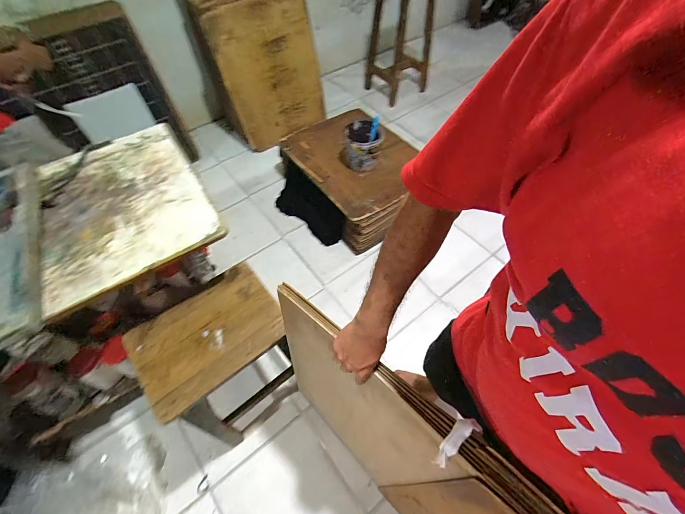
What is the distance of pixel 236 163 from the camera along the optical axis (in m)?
1.92

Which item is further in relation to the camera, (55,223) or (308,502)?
(308,502)

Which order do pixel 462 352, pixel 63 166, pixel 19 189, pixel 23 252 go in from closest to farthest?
pixel 462 352 → pixel 23 252 → pixel 19 189 → pixel 63 166

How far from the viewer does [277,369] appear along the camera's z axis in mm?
1207

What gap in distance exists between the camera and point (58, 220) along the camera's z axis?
827mm

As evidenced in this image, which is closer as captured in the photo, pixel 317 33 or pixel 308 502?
pixel 308 502

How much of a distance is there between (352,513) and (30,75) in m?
2.11

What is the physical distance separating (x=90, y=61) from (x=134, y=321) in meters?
1.22

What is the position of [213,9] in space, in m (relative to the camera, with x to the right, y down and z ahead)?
(-0.625, -1.197, 1.484)

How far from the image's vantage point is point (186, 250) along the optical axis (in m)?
0.74

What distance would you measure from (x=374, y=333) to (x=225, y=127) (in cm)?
231.6

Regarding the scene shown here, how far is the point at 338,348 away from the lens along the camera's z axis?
0.52 metres

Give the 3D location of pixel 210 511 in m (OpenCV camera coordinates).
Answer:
(-0.457, 0.882, 1.065)

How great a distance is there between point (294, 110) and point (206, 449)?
78.60 inches

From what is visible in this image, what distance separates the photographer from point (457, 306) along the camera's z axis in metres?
1.46

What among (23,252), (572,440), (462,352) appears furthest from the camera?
(23,252)

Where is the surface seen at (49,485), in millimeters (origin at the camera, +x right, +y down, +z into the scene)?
(-983, 767, 1031)

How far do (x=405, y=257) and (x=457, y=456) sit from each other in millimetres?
324

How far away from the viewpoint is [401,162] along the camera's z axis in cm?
168.2

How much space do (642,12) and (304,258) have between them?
152.1 cm

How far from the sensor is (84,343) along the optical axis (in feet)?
4.01

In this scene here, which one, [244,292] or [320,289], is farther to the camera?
[320,289]

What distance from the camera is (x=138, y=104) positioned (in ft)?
5.53
